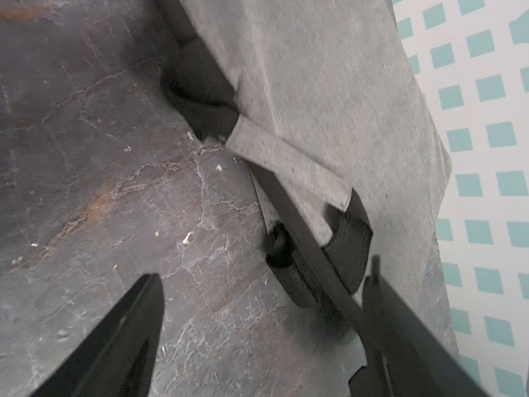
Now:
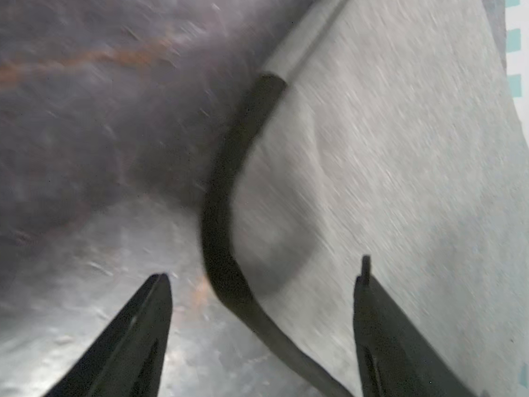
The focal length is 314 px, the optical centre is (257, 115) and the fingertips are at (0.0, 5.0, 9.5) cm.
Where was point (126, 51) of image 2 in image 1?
[9, 9]
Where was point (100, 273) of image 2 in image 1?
out of view
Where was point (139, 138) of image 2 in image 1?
[24, 78]
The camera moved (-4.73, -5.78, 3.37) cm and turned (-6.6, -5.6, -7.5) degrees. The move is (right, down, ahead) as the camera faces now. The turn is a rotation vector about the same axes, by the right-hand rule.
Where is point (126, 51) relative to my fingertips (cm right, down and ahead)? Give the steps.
In image 1: (9, 9)
Lens distortion: small
With the camera's turn undone = (9, 9) rotated by (6.6, 5.6, 7.5) degrees = (62, -54)
Shift in y = -54 - 51 = -105 px
Pixels from centre = -54 - 115 = -169 px
Depth = (focal length × move down - pixels from centre × move ahead) / shift = (314 × (-5.78) - (-169) × 3.37) / (-105) = (-1814.92 - (-569.53)) / (-105) = -1245.39 / (-105) = 11.9 cm
Right of the camera = (x - centre x) × depth / focal length = (126 - 257) × 11.9 / 314 = -5.0 cm
Down from the camera = (y - centre y) × depth / focal length = (51 - 115) × 11.9 / 314 = -2.4 cm
Offset = (right, down, depth) - fingertips = (-5.0, -2.4, 11.9) - (0.0, 5.0, 9.5) = (-5.0, -7.4, 2.4) cm
Between the fingers? no
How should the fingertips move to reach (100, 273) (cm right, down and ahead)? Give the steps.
In image 1: out of view, so can't triangulate
Estimated depth ≈ 11.7 cm
Right of the camera ≈ -5.9 cm
Down from the camera ≈ 5.5 cm
Offset = (right, down, depth) - fingertips = (-5.9, 5.5, 11.7) - (0.0, 5.0, 9.5) = (-5.9, 0.5, 2.2) cm
Between the fingers? no
